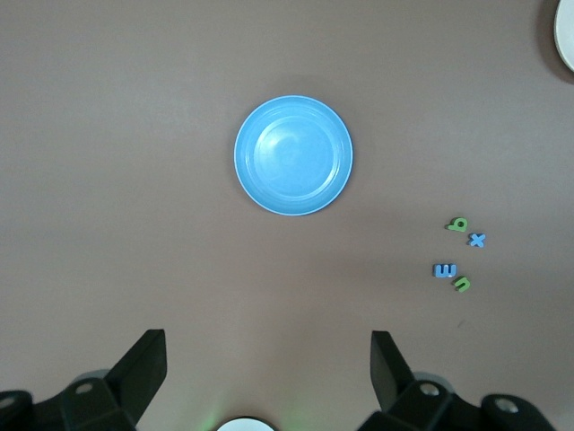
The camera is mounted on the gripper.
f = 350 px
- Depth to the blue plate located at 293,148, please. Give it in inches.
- 23.6 in
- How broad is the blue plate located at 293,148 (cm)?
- 19.8 cm
